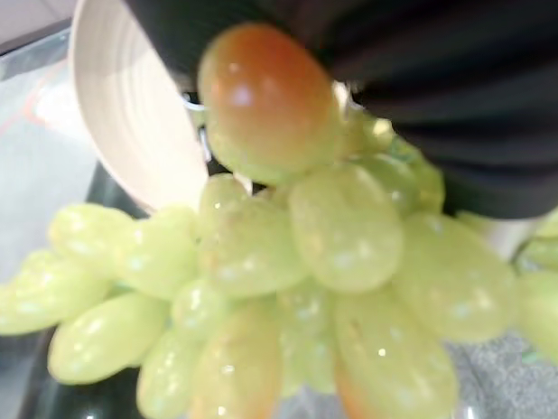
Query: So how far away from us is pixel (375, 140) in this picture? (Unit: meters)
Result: 0.100 meters
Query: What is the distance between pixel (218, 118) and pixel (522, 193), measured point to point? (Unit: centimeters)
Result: 7.8 centimeters
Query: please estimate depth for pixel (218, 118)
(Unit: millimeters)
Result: 75 millimeters
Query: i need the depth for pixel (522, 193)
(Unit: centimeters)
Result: 6.8 centimeters
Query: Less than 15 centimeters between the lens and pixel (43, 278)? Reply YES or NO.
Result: YES
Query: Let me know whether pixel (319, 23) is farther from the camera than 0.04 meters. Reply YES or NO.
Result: YES
